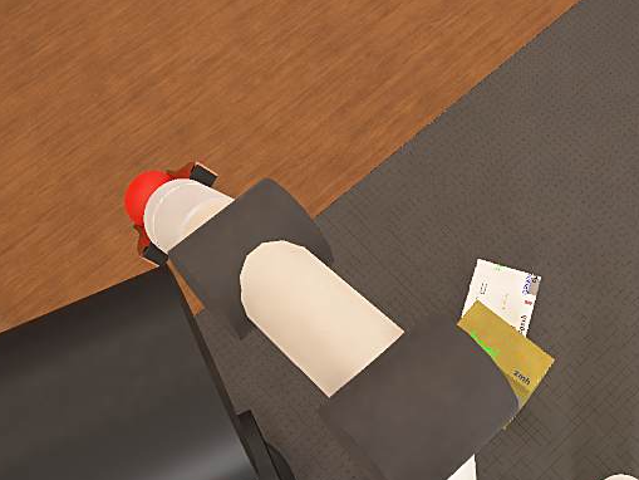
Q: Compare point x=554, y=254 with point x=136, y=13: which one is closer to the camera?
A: The nearer to the camera, of point x=554, y=254 and point x=136, y=13, is point x=554, y=254.
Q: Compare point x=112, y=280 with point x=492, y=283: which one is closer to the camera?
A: The nearer to the camera, of point x=112, y=280 and point x=492, y=283, is point x=492, y=283.
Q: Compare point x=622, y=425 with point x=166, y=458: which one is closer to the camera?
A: The nearer to the camera, of point x=622, y=425 and point x=166, y=458, is point x=166, y=458.
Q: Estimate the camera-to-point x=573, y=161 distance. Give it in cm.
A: In camera coordinates, point x=573, y=161 has a depth of 111.7 cm.
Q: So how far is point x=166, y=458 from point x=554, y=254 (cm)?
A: The real-world distance between point x=166, y=458 and point x=554, y=254 is approximately 77.2 cm.
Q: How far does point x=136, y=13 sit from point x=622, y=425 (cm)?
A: The 3D distance between point x=622, y=425 and point x=136, y=13 comes to 167.1 cm.
